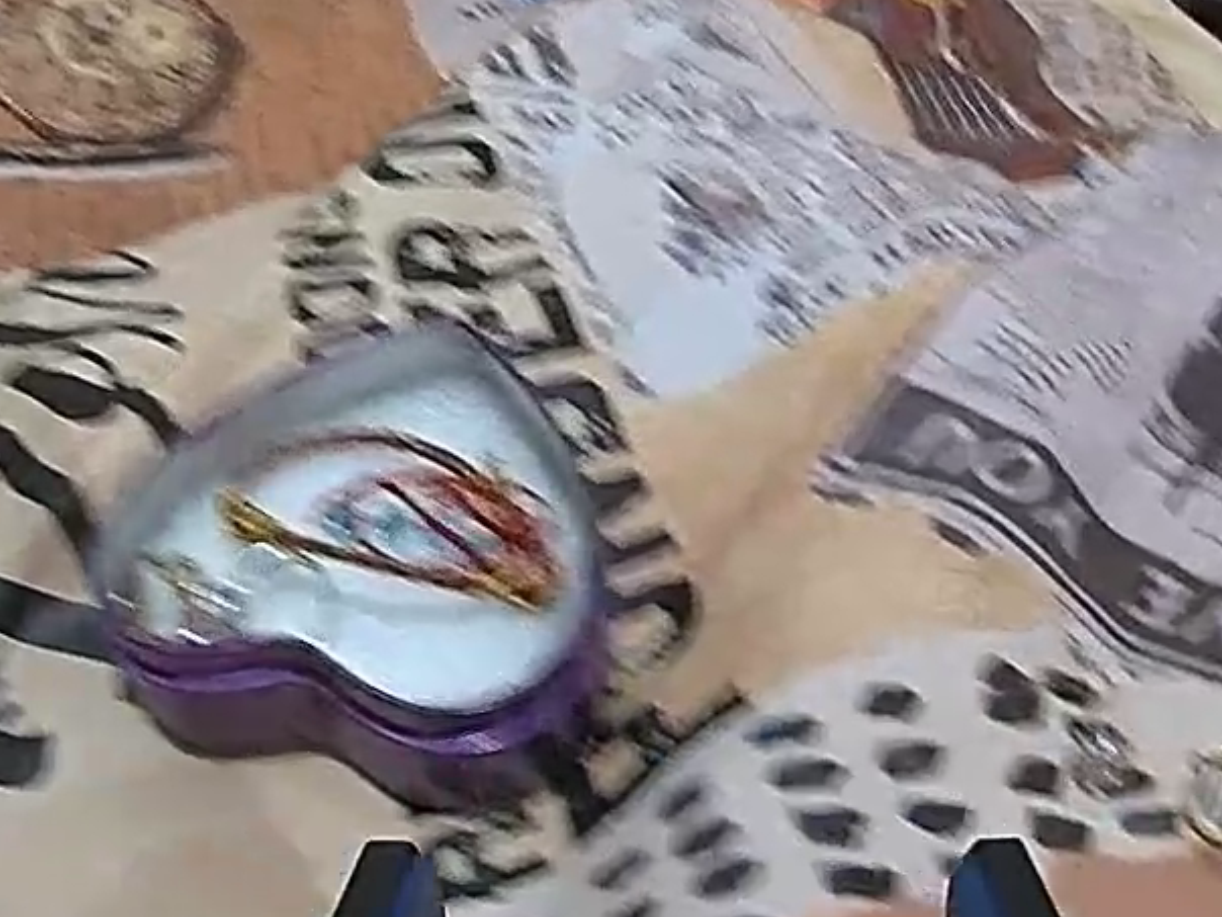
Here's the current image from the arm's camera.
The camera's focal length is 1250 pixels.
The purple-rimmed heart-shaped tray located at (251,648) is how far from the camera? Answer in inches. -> approximately 8.3 inches
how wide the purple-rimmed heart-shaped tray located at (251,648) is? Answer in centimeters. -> approximately 9.5 centimeters
